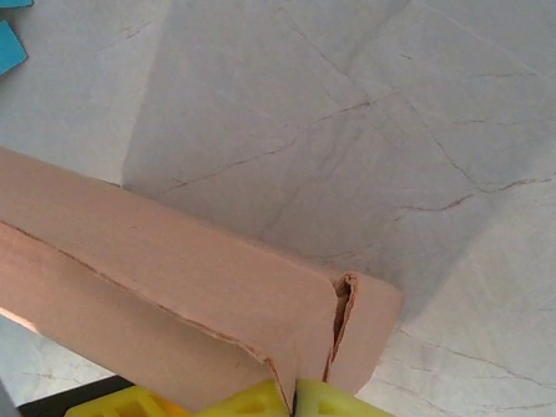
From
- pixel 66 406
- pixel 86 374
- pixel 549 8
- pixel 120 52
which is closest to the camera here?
pixel 66 406

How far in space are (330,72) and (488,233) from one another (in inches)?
3.58

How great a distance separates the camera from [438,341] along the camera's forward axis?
0.639ft

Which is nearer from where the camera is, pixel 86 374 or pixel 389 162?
pixel 389 162

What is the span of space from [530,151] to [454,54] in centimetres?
4.7

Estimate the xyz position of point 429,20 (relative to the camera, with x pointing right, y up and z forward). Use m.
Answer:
(0.059, 0.073, 0.191)

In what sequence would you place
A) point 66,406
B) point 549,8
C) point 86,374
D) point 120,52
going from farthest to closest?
point 86,374 → point 120,52 → point 549,8 → point 66,406

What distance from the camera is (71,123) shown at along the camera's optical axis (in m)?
0.27

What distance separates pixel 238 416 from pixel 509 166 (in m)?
0.15

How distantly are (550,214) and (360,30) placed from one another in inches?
4.05

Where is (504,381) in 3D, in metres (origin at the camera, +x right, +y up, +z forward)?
(0.088, -0.067, 0.185)

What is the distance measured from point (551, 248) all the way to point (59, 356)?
259 mm

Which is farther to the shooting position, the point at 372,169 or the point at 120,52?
the point at 120,52

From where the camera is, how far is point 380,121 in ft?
0.66

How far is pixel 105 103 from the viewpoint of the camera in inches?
10.12

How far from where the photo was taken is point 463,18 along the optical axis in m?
0.19

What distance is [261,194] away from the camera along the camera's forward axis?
0.733ft

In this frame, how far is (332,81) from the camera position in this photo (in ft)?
0.68

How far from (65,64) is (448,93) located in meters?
0.20

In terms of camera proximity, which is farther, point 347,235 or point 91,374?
point 91,374

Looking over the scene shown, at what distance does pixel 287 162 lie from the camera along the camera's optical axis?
0.22 meters

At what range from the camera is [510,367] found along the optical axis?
184mm

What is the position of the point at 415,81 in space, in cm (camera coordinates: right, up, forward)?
(5.4, 5.0, 19.4)
